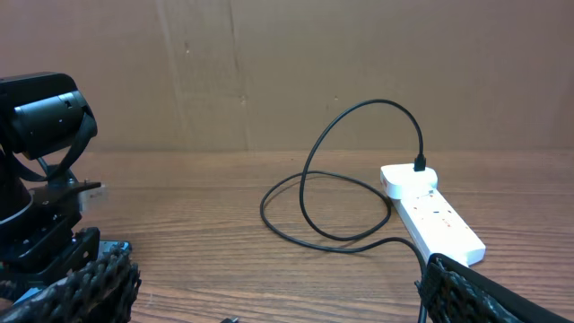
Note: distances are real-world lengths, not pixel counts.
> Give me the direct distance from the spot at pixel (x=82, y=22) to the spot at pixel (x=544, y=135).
94 cm
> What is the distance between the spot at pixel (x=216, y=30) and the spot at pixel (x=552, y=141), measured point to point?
68 cm
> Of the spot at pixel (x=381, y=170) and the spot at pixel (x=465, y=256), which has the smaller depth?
the spot at pixel (x=465, y=256)
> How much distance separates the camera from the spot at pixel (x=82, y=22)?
59 cm
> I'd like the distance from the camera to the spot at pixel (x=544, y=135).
55 cm
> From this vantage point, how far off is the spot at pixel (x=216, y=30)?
55 cm
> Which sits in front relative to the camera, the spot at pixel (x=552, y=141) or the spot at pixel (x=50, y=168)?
the spot at pixel (x=50, y=168)
